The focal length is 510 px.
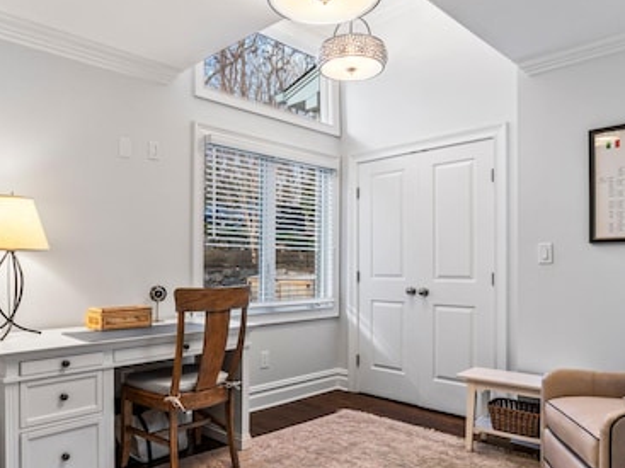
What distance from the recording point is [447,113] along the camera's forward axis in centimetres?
384

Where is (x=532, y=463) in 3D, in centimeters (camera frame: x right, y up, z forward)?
(120, -126, 275)

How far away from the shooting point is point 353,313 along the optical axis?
14.3 feet

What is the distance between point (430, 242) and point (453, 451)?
1.56m

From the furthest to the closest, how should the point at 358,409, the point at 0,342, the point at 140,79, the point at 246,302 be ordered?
the point at 358,409, the point at 140,79, the point at 246,302, the point at 0,342

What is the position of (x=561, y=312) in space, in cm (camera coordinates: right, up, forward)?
(147, -47, 304)

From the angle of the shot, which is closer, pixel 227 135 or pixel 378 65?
pixel 378 65

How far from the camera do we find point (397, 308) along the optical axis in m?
4.07

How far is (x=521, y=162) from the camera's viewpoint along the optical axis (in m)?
3.25

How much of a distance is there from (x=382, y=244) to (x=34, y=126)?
2.64 m

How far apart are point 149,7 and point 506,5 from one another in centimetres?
174

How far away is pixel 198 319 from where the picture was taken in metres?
3.27

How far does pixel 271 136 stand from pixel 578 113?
6.82 ft

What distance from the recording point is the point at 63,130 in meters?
2.82

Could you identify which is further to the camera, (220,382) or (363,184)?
(363,184)

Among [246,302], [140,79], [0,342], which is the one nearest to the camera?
[0,342]

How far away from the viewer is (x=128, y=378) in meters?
2.70

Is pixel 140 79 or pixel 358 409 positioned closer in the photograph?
pixel 140 79

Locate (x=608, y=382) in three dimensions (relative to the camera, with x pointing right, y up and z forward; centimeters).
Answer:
(143, -72, 247)

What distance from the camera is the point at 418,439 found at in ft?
10.2

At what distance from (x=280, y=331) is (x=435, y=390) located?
126 cm

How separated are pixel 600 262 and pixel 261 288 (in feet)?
7.47

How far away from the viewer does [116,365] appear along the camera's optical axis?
241cm
